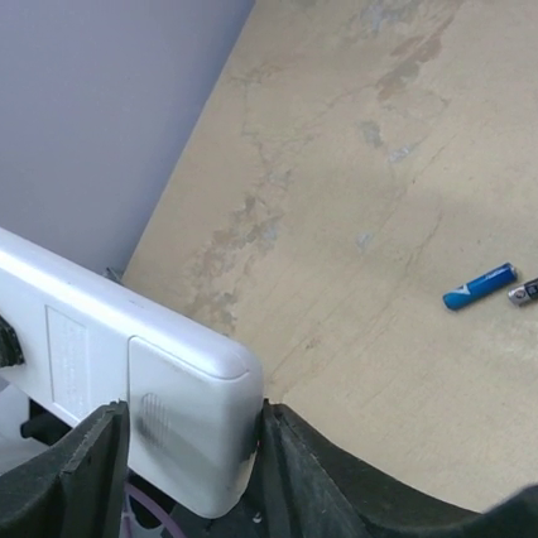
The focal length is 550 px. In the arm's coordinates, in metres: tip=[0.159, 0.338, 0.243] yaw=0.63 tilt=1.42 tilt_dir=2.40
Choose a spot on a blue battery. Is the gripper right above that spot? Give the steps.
Blue battery: at (500, 277)
Spot straight below the gripper: (193, 407)
Gap right in the picture ≈ 0.011 m
Gap up in the picture ≈ 0.121 m
Picture right, in the arm's axes = (cos(yaw), sin(yaw)) = (cos(0.63), sin(0.63)) = (0.808, 0.589)
Picture up, in the arm's axes = (-sin(yaw), cos(yaw)) = (-0.589, 0.808)
Move = gap right × picture right + gap up × picture up = 0.011 × (0.808, 0.589) + 0.121 × (-0.589, 0.808) = (-0.062, 0.104) m
New position = tip + move = (0.159, 0.338) + (-0.062, 0.104) = (0.097, 0.442) m
Length of the move = √((-0.062)² + 0.104²) = 0.121 m
Lined up (within 0.02 m)? 0.121 ≥ 0.02, so no
